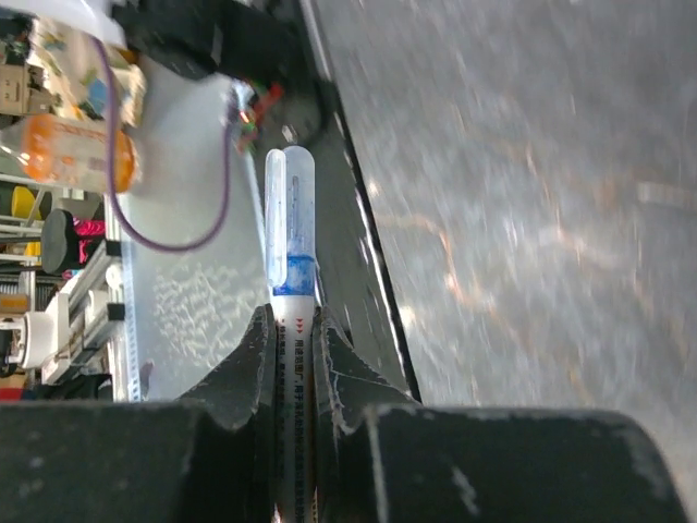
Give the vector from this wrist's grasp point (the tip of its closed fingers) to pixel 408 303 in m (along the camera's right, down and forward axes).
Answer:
(0.054, 0.010, 0.157)

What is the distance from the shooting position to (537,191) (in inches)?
9.94

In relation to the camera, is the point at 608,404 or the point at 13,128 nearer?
the point at 608,404

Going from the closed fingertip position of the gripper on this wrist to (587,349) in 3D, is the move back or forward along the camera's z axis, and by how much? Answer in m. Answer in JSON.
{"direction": "forward", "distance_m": 0.080}

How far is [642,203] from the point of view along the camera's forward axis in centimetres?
21.8

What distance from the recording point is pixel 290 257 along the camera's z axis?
127 mm

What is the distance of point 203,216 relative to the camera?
20.70 inches

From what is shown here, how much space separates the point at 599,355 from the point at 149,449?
23.4cm

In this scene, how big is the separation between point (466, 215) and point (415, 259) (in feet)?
0.143

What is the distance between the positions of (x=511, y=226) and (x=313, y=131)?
0.186 m

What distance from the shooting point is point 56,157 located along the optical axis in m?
0.615

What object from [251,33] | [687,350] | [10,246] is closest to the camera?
[687,350]

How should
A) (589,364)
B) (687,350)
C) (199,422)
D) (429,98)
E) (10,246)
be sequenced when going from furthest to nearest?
(10,246) → (429,98) → (589,364) → (687,350) → (199,422)

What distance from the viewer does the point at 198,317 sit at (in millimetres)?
510

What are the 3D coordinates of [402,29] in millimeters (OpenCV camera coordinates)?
(36, -160, 329)

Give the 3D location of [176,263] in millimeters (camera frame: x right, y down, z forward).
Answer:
(-212, 2, 564)

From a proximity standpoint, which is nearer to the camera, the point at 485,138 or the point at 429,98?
the point at 485,138

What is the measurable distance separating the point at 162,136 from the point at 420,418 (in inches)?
26.88

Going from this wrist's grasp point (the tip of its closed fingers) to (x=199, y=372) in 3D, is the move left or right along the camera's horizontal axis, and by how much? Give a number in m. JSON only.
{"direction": "left", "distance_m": 0.147}

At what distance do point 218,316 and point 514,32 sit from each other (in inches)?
14.20

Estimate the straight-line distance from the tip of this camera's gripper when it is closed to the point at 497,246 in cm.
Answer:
15.4

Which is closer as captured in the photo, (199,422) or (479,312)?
(199,422)

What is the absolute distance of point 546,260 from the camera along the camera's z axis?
24.6 cm

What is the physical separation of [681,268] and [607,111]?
7.9cm

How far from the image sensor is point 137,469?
0.100 ft

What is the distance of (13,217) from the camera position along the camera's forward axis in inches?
164.42

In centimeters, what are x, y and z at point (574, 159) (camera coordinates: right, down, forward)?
(10.9, -5.0, 24.0)
